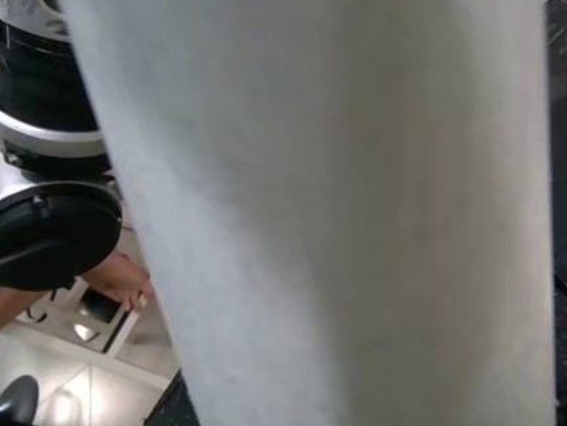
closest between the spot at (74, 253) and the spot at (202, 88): the spot at (202, 88)
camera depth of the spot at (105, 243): 11 inches
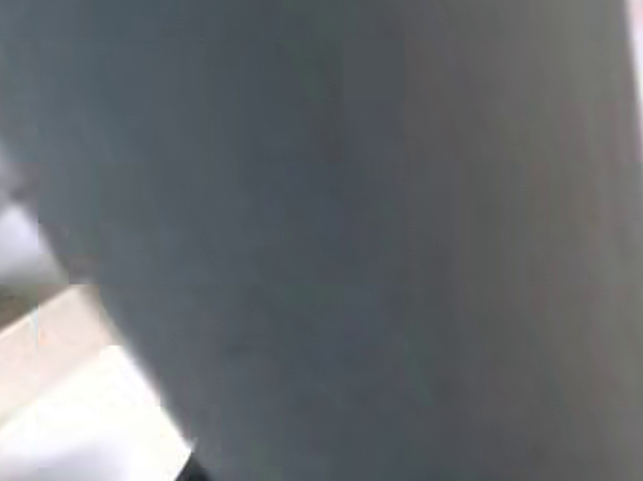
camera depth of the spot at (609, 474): 2 inches
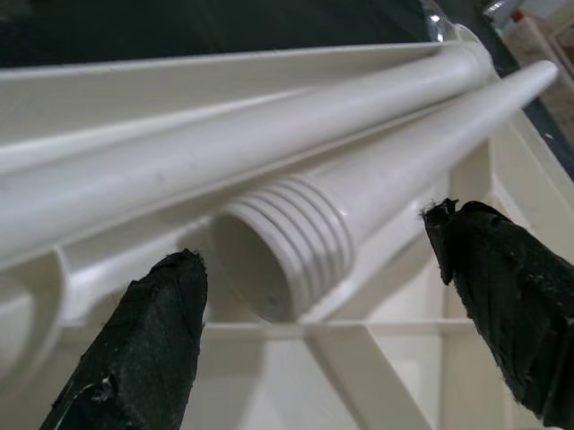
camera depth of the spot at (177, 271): 3 inches
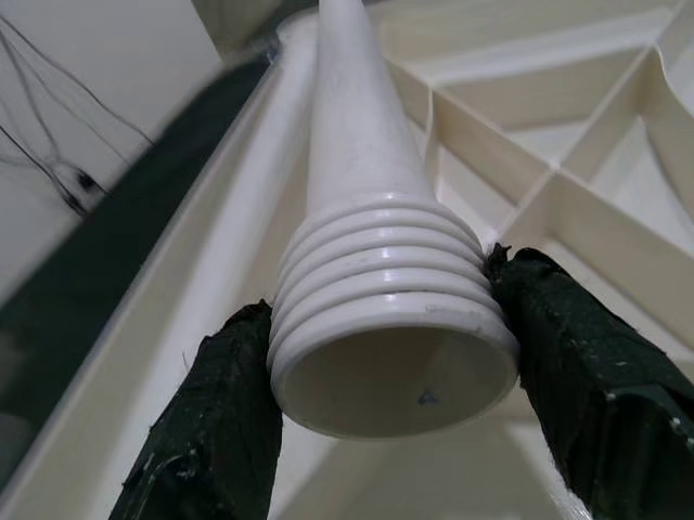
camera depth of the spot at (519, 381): 4 inches
